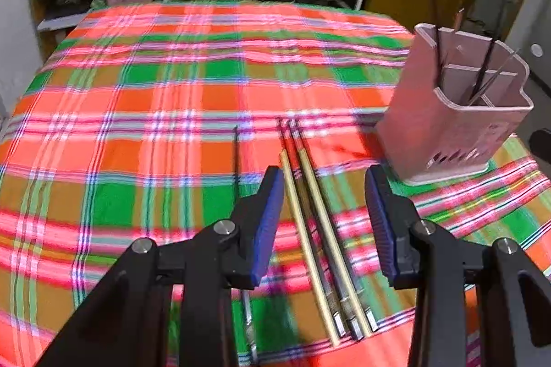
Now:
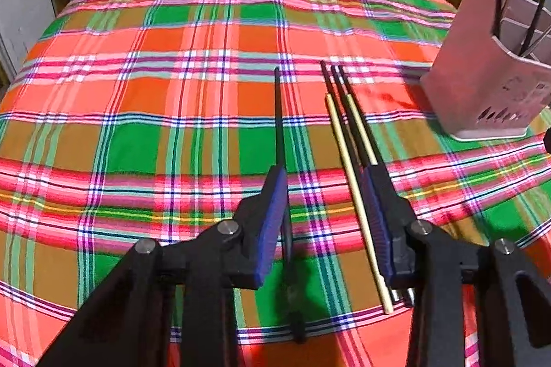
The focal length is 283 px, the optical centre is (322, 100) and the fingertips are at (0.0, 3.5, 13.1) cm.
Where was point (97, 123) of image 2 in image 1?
[81, 181]
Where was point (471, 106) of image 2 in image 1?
[423, 151]
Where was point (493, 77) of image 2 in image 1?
[440, 125]
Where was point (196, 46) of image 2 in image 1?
[165, 105]
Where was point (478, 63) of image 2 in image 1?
[426, 112]
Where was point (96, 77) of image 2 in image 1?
[78, 136]
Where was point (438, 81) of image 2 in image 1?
[392, 127]
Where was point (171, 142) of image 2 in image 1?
[145, 199]
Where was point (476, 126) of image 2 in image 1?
[428, 170]
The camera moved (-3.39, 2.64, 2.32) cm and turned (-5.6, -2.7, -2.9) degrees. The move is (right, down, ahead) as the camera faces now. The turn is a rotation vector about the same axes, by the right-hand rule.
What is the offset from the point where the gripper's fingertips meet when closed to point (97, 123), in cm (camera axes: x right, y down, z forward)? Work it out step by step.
Same point in image 1: (81, 181)
Lens distortion: too large to triangulate
Estimated depth ≈ 17.9 cm
Right of the camera ≈ -18.7 cm
Down from the camera ≈ 1.9 cm
Offset = (right, down, depth) - fingertips = (-18.7, 1.9, 17.9) - (0.0, 3.5, 13.1) = (-18.7, -1.6, 4.8) cm
Is that point where the fingertips would close? no
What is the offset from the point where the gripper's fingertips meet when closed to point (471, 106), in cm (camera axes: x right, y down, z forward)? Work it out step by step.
Same point in image 1: (423, 151)
Lens distortion: too large to triangulate
Estimated depth ≈ 24.0 cm
Right of the camera ≈ 14.1 cm
Down from the camera ≈ 0.5 cm
Offset = (right, down, depth) - fingertips = (14.1, 0.5, 24.0) - (0.0, 3.5, 13.1) = (14.1, -3.0, 10.9) cm
Is that point where the fingertips would close? no
